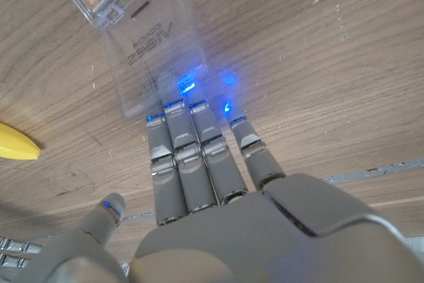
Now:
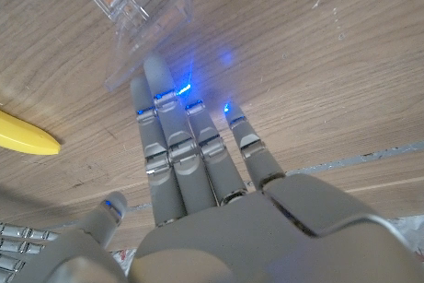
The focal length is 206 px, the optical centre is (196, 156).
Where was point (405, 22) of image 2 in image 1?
[415, 23]
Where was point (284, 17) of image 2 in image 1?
[282, 13]
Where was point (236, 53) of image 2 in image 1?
[229, 53]
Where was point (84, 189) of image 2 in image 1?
[69, 198]
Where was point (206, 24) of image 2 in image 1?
[195, 19]
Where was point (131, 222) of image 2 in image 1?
[121, 235]
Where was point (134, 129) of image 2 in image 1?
[121, 135]
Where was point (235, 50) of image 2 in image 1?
[228, 49]
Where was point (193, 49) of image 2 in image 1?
[182, 47]
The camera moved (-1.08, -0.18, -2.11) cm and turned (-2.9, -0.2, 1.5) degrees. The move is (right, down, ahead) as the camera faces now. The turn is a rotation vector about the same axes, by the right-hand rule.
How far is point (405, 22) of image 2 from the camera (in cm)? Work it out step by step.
Match in image 1: (415, 23)
Lens distortion: small, but non-square pixels can throw off triangulation
Depth ~ 16.5 cm
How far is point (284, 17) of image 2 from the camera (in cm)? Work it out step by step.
Match in image 1: (282, 13)
Lens distortion: small, but non-square pixels can throw off triangulation
Depth ~ 16.5 cm
